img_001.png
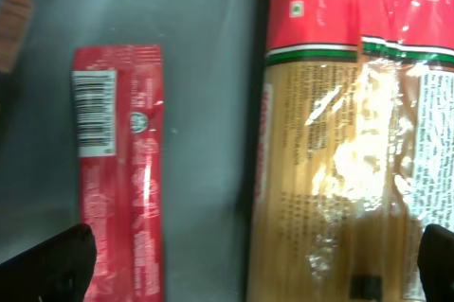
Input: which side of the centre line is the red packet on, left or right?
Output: left
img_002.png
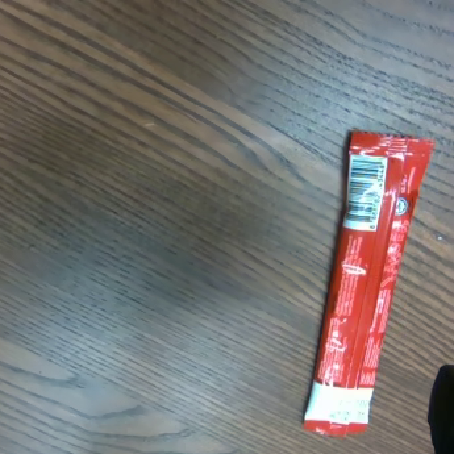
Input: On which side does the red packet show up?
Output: right
